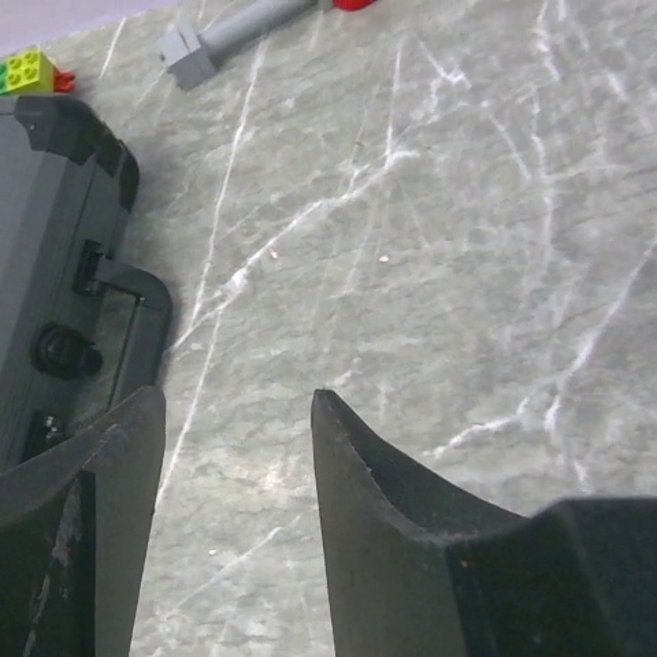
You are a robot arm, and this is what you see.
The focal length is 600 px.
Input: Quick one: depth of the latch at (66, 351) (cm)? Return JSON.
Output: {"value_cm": 39.2}
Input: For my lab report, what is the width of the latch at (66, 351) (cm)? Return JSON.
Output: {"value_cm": 3.2}
